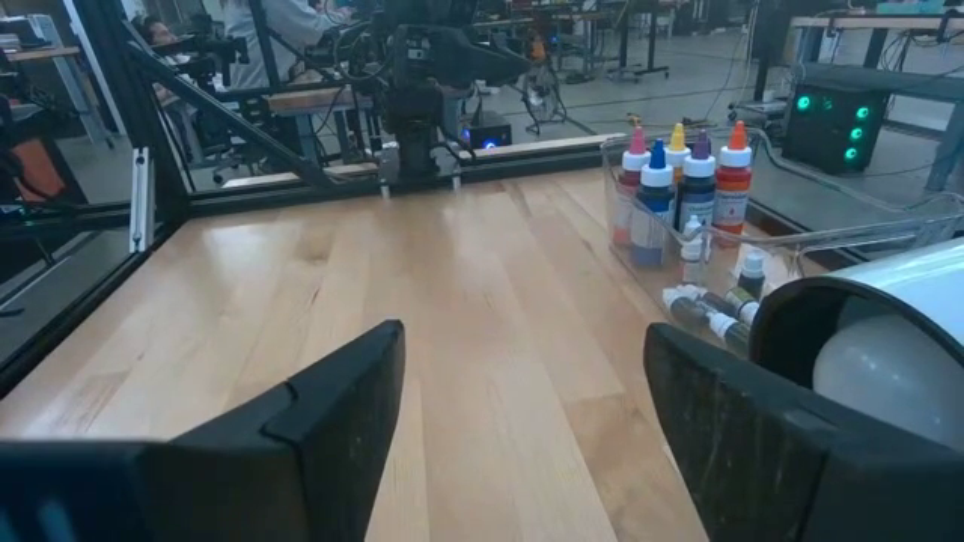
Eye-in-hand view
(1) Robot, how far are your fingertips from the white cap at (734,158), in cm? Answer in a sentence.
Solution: The white cap at (734,158) sits 42.3 centimeters from the gripper's fingertips.
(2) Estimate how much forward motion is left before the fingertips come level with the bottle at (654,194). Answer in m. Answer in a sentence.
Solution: The along-axis distance from the fingertips to the bottle at (654,194) works out to 0.339 meters.
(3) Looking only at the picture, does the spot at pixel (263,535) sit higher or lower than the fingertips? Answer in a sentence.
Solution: In the picture, the spot at pixel (263,535) appears lower than the fingertips.
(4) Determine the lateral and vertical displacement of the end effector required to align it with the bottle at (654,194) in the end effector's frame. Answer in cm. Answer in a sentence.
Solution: The alignment correction needed for the bottle at (654,194) in the tool frame is 14.7 centimeters right and 3.4 centimeters down.
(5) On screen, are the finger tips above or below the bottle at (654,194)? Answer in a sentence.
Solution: The finger tips appear below the bottle at (654,194) in the photo.
